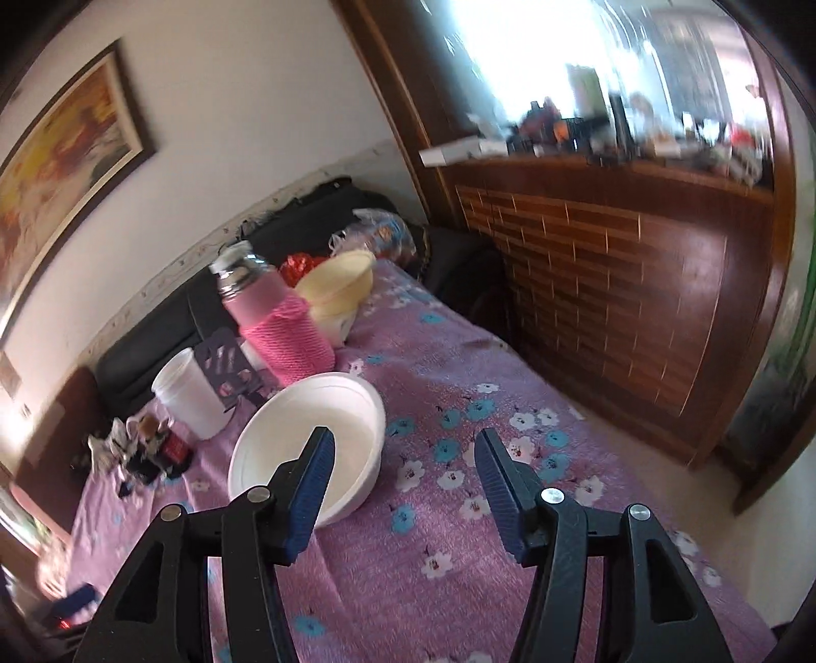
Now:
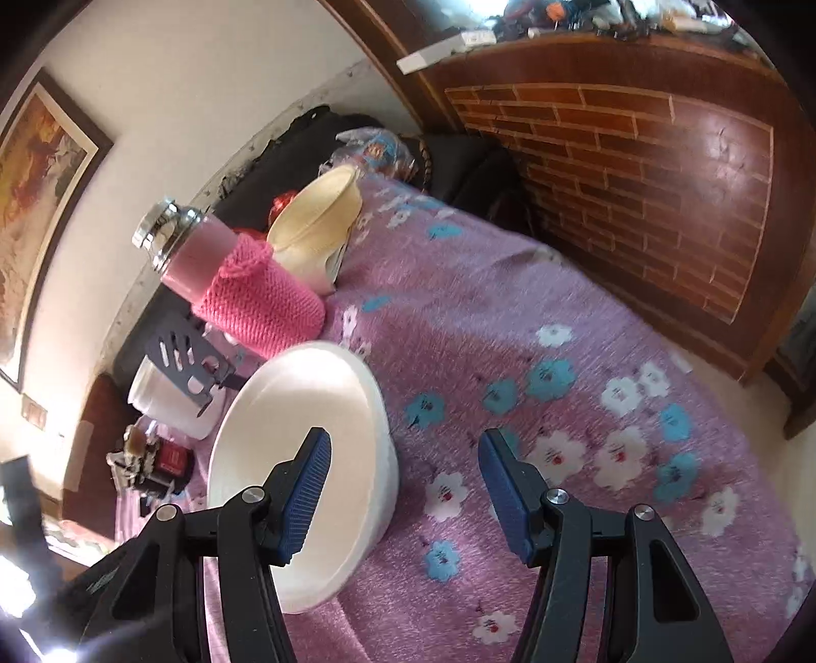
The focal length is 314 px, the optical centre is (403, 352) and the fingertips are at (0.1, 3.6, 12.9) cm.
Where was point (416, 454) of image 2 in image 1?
[394, 451]
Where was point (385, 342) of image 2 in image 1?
[381, 383]
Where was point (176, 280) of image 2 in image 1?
[237, 307]
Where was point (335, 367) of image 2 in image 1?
[351, 389]
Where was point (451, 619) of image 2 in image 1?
[405, 560]
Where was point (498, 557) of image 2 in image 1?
[441, 509]
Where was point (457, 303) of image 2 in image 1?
[432, 364]
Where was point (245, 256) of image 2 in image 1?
[294, 305]
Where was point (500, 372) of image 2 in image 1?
[451, 405]
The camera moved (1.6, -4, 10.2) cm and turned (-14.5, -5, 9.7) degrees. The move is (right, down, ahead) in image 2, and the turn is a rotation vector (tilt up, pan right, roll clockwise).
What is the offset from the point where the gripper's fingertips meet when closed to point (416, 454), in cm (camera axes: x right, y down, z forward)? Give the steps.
In image 1: (394, 451)
Lens distortion: small
Corrected for the turn = (394, 451) rotated by (14.5, 5, -9.7) degrees = (431, 367)
Parallax in y = 367 − 454 = -87 px
Pixels from centre = 367 − 352 = 15 px
Depth = (focal length × move down − pixels from centre × move ahead) ÷ parallax = (314 × (-4) − 15 × 10.2) ÷ (-87) = (-1256 − 153) ÷ (-87) = -1409 ÷ (-87) = 16.2 cm
Right of the camera ≈ 0.7 cm
Down from the camera ≈ 5.5 cm
Offset = (right, down, depth) − fingertips = (0.7, 5.5, 16.2) − (0.1, 3.6, 12.9) = (0.6, 1.9, 3.3) cm
Would the fingertips close on that exact spot? no
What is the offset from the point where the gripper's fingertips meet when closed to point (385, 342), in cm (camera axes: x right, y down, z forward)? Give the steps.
In image 1: (381, 383)
Lens distortion: small
Corrected for the turn = (381, 383) rotated by (14.5, 5, -9.7) degrees = (407, 304)
Parallax in y = 304 − 342 = -38 px
Pixels from centre = 304 − 352 = -48 px
Depth = (focal length × move down − pixels from centre × move ahead) ÷ parallax = (314 × (-4) − (-48) × 10.2) ÷ (-38) = (-1256 − (-489.6)) ÷ (-38) = -766.4 ÷ (-38) = 20.2 cm
Right of the camera = (x − centre x) × depth ÷ focal length = (385 − 403) × 20.2 ÷ 314 = -1.2 cm
Down from the camera = (y − centre y) × depth ÷ focal length = (342 − 352) × 20.2 ÷ 314 = -0.6 cm
Offset = (right, down, depth) − fingertips = (-1.2, -0.6, 20.2) − (0.1, 3.6, 12.9) = (-1.3, -4.2, 7.3) cm
Would the fingertips close on that exact spot? no
